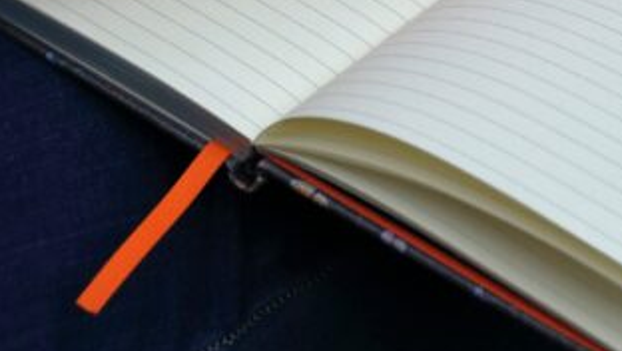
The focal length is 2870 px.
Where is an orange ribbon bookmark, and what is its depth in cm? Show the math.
Pixel: (152, 228)
Opposite edges: (84, 310), (222, 144)
Apparent size = sqrt((222 - 84)**2 + (310 - 144)**2) = 216 px
Real size ~ 5.5 cm
Distance from the camera = focal length * real size / apparent size = 2870 * 5.5 / 216 = 73.1 cm
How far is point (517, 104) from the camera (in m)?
0.71
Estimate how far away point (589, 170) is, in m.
0.69
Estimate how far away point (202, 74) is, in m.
0.75
